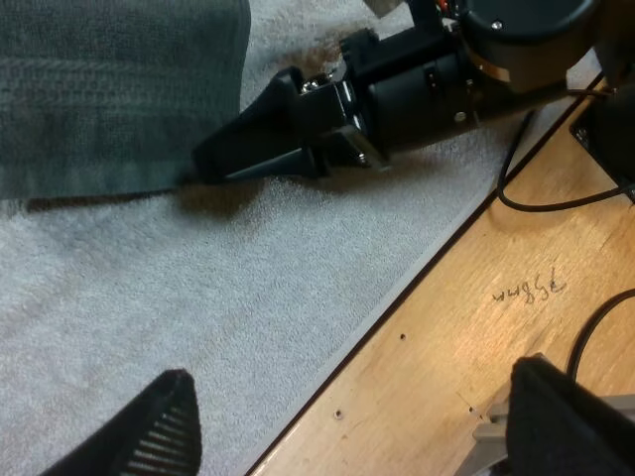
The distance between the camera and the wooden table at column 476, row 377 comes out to 0.411 metres.
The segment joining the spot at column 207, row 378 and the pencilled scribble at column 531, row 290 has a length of 0.246 metres.
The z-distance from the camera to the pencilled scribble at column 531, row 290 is 0.449 metres.
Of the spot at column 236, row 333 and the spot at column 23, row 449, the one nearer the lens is the spot at column 23, row 449.
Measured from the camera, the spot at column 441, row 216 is 0.440 metres away.
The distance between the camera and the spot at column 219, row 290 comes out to 0.363 metres.
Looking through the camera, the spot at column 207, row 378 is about 0.345 metres away.
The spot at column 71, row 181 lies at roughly 0.329 metres from the camera.
